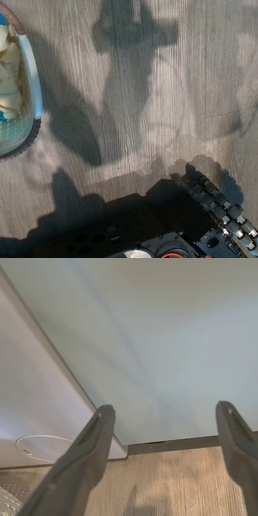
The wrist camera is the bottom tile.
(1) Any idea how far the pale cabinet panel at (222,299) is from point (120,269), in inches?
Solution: 3.2in
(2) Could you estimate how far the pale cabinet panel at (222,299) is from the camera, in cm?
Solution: 18.6cm
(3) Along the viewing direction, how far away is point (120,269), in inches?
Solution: 6.9in
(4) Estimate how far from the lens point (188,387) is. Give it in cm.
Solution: 27.9cm
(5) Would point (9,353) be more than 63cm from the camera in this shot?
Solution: no
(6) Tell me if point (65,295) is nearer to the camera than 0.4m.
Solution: yes
